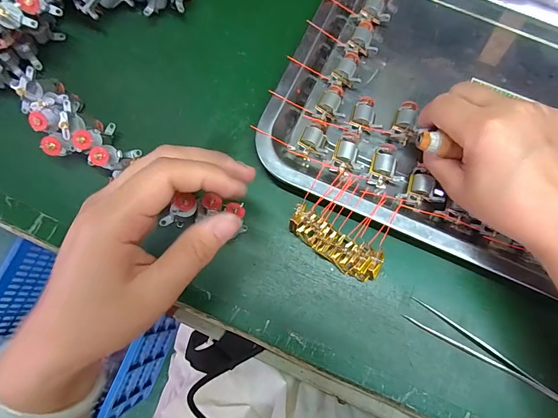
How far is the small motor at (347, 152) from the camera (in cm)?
27.6
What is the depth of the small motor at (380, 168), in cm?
27.2
